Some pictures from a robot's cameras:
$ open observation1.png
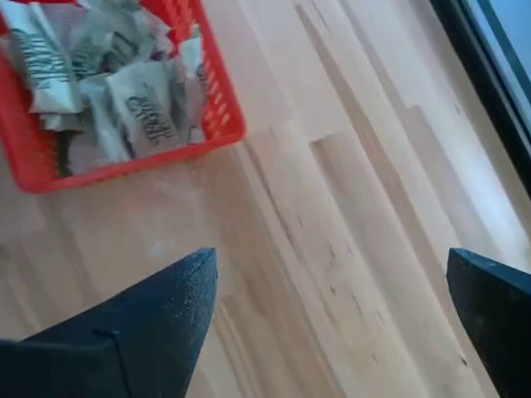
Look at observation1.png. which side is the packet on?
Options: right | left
left

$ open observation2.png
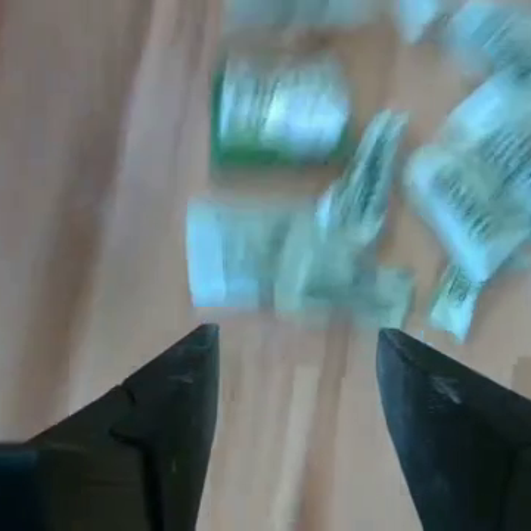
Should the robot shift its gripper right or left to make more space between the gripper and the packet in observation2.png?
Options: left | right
left

